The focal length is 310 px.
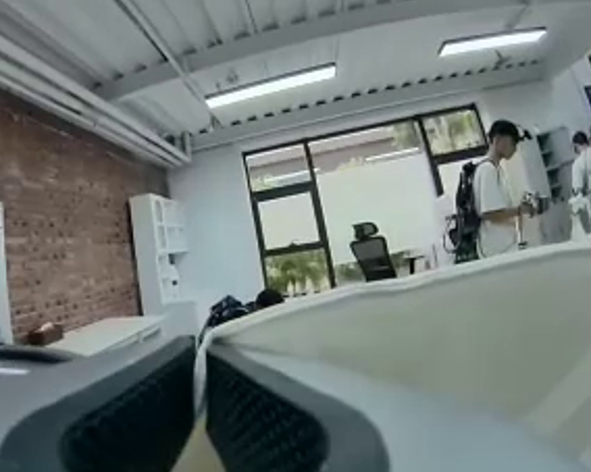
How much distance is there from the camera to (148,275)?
271.0cm

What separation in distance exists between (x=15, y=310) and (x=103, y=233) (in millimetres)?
1071

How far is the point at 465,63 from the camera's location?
3.24 m

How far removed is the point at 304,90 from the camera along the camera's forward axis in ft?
10.48

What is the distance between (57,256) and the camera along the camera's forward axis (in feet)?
5.71

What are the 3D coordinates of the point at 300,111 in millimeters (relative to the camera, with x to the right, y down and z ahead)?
(105, -1487, 3632)

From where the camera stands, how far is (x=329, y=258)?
3832mm

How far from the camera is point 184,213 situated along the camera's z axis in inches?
142.94

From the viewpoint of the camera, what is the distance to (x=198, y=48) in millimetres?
2046

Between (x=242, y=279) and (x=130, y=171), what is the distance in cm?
181.0

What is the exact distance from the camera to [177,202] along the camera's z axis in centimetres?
344.3

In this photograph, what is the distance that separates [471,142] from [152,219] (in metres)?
3.90

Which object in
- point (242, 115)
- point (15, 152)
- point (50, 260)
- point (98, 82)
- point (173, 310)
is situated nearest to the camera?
point (15, 152)

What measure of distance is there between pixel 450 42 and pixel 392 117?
5.434 ft

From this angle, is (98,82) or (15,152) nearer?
(15,152)

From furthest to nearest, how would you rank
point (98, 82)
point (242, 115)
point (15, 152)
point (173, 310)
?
1. point (242, 115)
2. point (173, 310)
3. point (98, 82)
4. point (15, 152)

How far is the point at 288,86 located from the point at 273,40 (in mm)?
386

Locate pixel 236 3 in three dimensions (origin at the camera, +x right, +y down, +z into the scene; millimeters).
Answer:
(-314, -1507, 1687)

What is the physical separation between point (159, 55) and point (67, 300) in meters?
1.96

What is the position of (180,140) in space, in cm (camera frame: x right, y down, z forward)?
(-139.8, -118.1, 356.0)

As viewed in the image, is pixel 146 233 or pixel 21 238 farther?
pixel 146 233

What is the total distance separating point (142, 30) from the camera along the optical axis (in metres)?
1.62

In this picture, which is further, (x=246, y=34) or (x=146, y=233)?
(x=146, y=233)
